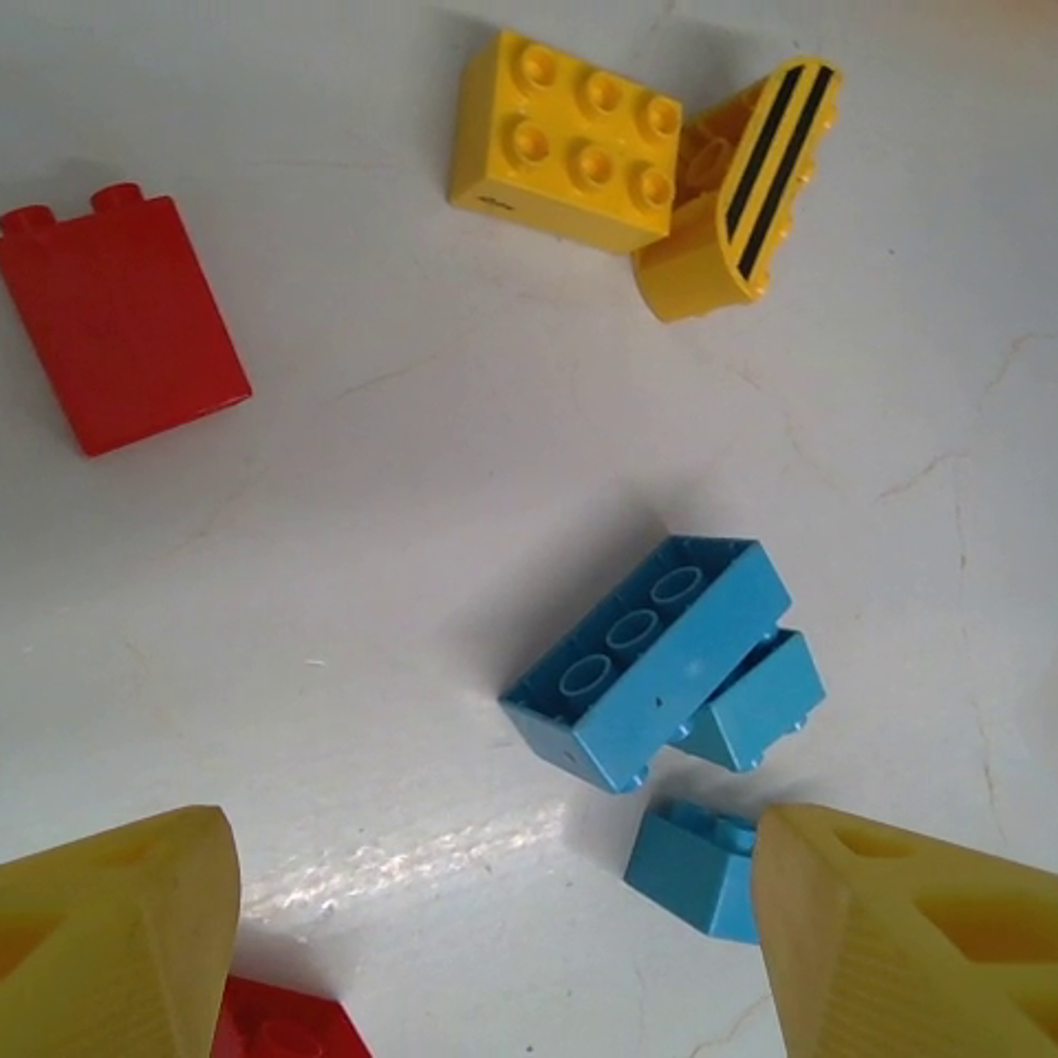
Query: Find the distance between the red lego at (109, 287) and the camera. (Unit: cm)
Result: I'd say 14.9 centimeters.
Query: What's the end-to-end length of the yellow lego at (563, 148) (cm)?
Result: It's about 4.9 centimeters long.
Query: Let me know the depth of the blue lego at (622, 684). (Unit: cm)
Result: It's about 18.0 centimeters away.
Query: Actual length of the blue lego at (622, 684), please. (Unit: cm)
Result: 6.8 centimeters.
